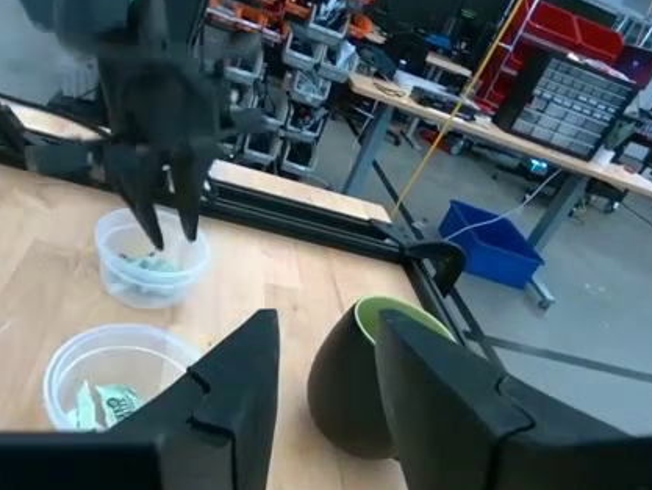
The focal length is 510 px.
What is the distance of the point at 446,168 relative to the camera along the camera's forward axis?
4298 millimetres

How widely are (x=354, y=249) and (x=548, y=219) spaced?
2612 millimetres

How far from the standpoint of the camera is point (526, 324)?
260.3 cm

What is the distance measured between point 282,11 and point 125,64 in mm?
1918

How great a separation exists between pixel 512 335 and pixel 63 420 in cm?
243.5

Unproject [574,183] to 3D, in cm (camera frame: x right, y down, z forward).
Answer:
(133.4, -33.1, 286.2)

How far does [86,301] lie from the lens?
42.1 centimetres

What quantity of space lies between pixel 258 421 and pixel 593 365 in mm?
2793

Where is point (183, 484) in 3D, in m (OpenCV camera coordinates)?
(-0.011, 0.018, 0.038)

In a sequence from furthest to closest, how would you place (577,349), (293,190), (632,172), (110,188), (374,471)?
(632,172), (577,349), (293,190), (110,188), (374,471)

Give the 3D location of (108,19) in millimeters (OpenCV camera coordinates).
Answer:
(-122, -126, 269)

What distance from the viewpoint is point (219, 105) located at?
0.337m

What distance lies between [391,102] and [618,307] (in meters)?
2.042

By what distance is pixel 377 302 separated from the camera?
0.407m

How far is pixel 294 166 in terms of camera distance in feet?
7.524

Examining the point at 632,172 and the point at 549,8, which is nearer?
the point at 632,172

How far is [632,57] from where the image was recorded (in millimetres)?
4213

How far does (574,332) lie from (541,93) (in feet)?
3.990

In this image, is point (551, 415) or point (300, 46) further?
point (300, 46)

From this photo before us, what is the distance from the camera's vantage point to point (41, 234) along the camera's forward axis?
0.472 metres

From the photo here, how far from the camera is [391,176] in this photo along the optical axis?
12.097 ft

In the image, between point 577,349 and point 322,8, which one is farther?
point 577,349

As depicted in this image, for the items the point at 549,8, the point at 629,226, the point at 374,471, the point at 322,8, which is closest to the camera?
the point at 374,471
